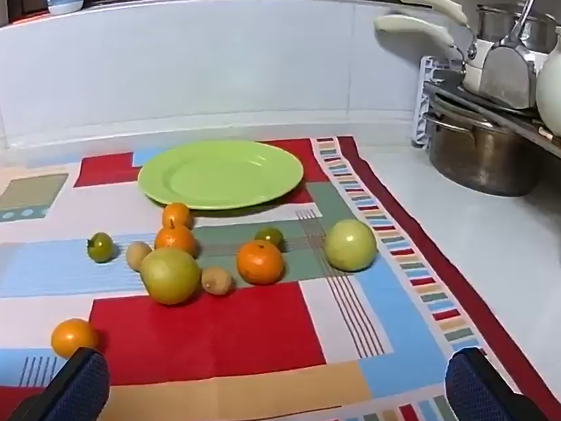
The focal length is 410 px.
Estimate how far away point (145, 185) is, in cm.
49.8
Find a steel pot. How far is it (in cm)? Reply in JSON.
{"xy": [488, 159], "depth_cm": 52.3}
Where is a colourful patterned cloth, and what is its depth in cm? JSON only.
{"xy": [299, 396], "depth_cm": 26.4}
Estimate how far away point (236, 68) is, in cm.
60.0
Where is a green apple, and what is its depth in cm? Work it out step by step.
Location: (351, 248)
Endpoints: (341, 220), (358, 270)
Size in pixels = √((358 − 341)² + (270 − 220)²) = 53 px
Physical size ≈ 4.9 cm
Distance from the camera = focal length × physical size ÷ size in pixels = 410 × 4.9 ÷ 53 = 37.9 cm
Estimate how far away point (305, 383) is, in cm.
27.3
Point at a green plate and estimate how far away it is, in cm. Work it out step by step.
Location: (214, 174)
Endpoints: (138, 178), (302, 171)
Size in pixels = √((302 − 138)² + (178 − 171)²) = 164 px
Physical size ≈ 21.9 cm
Distance from the camera = focal length × physical size ÷ size in pixels = 410 × 21.9 ÷ 164 = 54.8 cm
